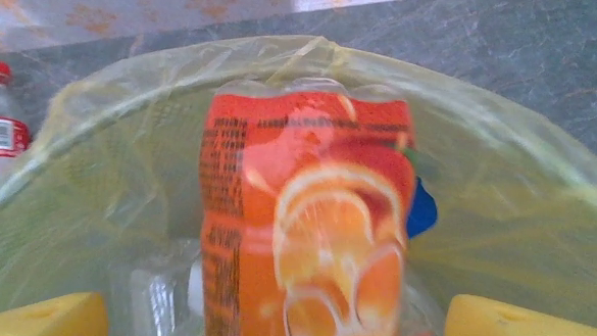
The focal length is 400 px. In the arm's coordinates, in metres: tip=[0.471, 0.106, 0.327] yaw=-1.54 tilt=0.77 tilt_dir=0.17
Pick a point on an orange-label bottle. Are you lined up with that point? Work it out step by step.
Orange-label bottle: pixel (302, 258)
Where the gripper would land if lowered straight down: (277, 312)
Gap right in the image ≈ 0.006 m
Gap up in the image ≈ 0.012 m
Image right, in the arm's axes = (cos(yaw), sin(yaw)) = (cos(-1.54), sin(-1.54)) = (0.031, -1.000)
Image up, in the arm's axes = (-sin(yaw), cos(yaw)) = (1.000, 0.031)
Move = gap right × image right + gap up × image up = 0.006 × (0.031, -1.000) + 0.012 × (1.000, 0.031) = (0.012, -0.006) m
New position = tip + move = (0.471, 0.106) + (0.012, -0.006) = (0.483, 0.100) m
Distance to move = √(0.012² + (-0.006)²) = 0.013 m
Lined up (within 0.02 m)? 0.013 < 0.02, so yes
